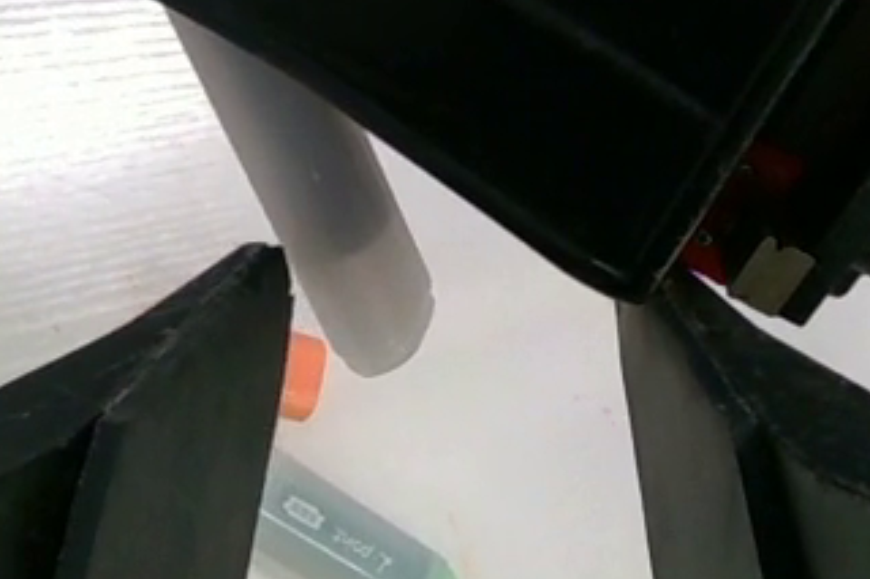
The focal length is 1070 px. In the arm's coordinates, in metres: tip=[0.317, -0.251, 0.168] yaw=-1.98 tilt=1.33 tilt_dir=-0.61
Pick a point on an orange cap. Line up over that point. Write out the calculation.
Orange cap: at (308, 384)
Spot straight below the gripper: (447, 264)
Error right in the image ≈ 0.059 m (as if seen from straight overhead; perspective puts the point's pixel left of the landing spot)
Error up in the image ≈ 0.006 m (as if seen from straight overhead; perspective puts the point's pixel below the landing spot)
Image right, in the arm's axes = (cos(yaw), sin(yaw)) = (cos(-1.98), sin(-1.98)) = (-0.398, -0.917)
Image up, in the arm's axes = (-sin(yaw), cos(yaw)) = (0.917, -0.398)
Move = error right · image right + error up · image up = 0.059 · (-0.398, -0.917) + 0.006 · (0.917, -0.398) = (-0.018, -0.056) m
Goal = tip + move = (0.317, -0.251) + (-0.018, -0.056) = (0.299, -0.307) m
Distance to move = √((-0.018)² + (-0.056)²) = 0.059 m
Lined up before the move (within 0.02 m)? 0.059 ≥ 0.02, so no
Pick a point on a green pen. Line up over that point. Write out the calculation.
Green pen: at (314, 528)
Spot straight below the gripper: (447, 264)
Error right in the image ≈ 0.068 m (as if seen from straight overhead; perspective puts the point's pixel left of the landing spot)
Error up in the image ≈ -0.031 m
Image right, in the arm's axes = (cos(yaw), sin(yaw)) = (cos(-1.98), sin(-1.98)) = (-0.398, -0.917)
Image up, in the arm's axes = (-sin(yaw), cos(yaw)) = (0.917, -0.398)
Move = error right · image right + error up · image up = 0.068 · (-0.398, -0.917) + (-0.031) · (0.917, -0.398) = (-0.055, -0.050) m
Goal = tip + move = (0.317, -0.251) + (-0.055, -0.050) = (0.262, -0.301) m
Distance to move = √((-0.055)² + (-0.050)²) = 0.074 m
Lined up before the move (within 0.02 m)? 0.074 ≥ 0.02, so no
